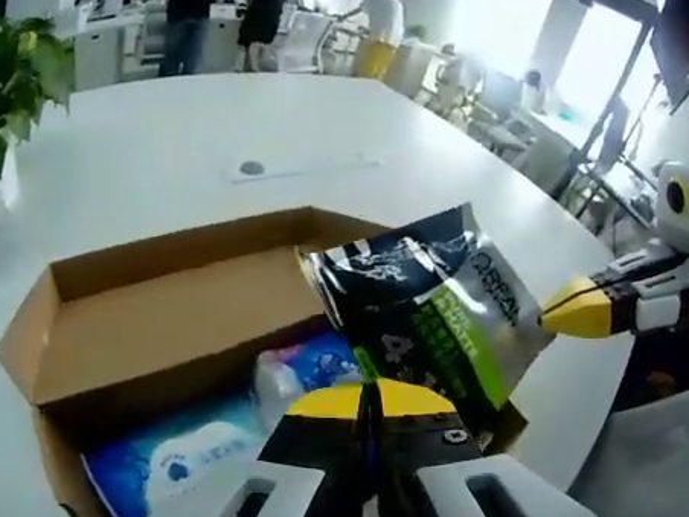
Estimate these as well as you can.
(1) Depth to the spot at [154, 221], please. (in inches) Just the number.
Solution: 14.0
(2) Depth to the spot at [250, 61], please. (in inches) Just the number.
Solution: 87.5
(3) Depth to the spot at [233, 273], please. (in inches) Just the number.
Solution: 12.1
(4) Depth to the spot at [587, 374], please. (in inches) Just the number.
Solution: 12.9
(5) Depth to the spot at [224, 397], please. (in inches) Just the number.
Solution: 8.1
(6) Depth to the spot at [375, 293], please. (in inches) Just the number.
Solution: 6.6
